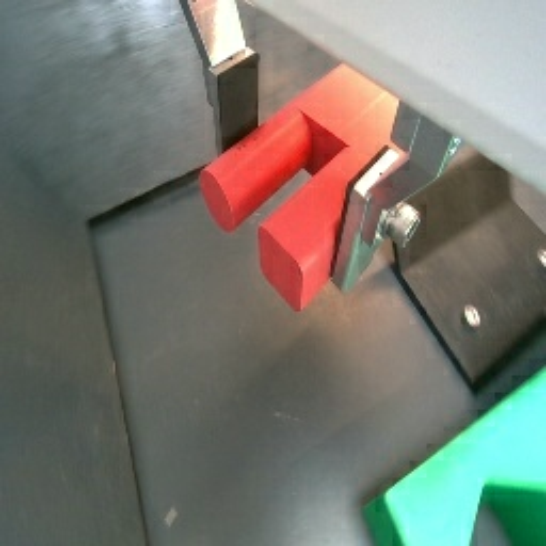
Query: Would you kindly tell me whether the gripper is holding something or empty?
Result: Holding something
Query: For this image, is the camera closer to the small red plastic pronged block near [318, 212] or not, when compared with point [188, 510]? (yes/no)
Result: Yes
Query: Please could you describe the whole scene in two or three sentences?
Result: A close-up view looks down into a dark grey area with plain walls and a flat floor. Metal gripper fingers are around a red block with two prongs, and a bright green block is partly visible at the lower right. A black bracket with screws sits on the right, and a pale grey surface crosses the upper right corner.
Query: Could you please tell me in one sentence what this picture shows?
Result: It shows a red two-pronged block between metal gripper fingers above a dark grey surface, with part of a green block in the lower right corner.
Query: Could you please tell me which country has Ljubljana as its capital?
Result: Slovenia
